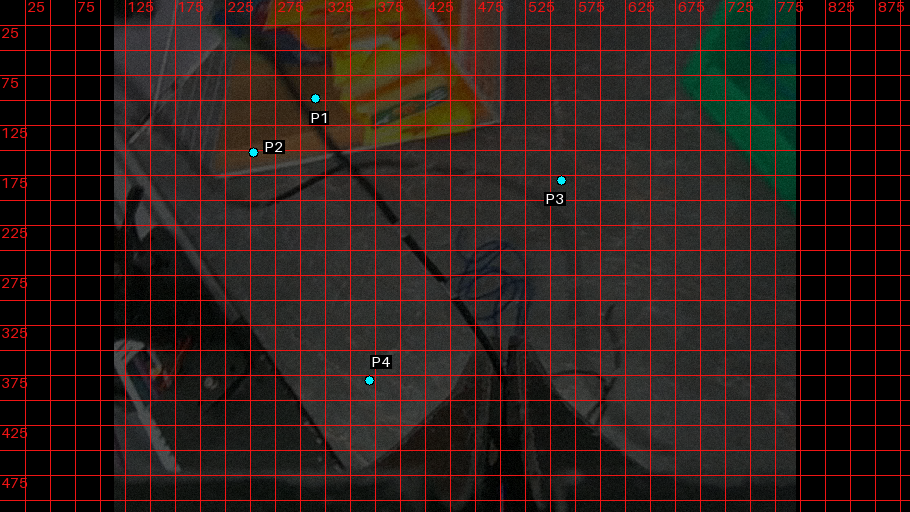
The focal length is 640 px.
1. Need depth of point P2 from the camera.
roughly 62.4 centimeters
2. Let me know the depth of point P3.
roughly 48.9 centimeters
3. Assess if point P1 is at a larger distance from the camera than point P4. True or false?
true
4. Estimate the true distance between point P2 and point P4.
roughly 25.9 centimeters
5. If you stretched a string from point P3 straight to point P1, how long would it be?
roughly 25.8 centimeters
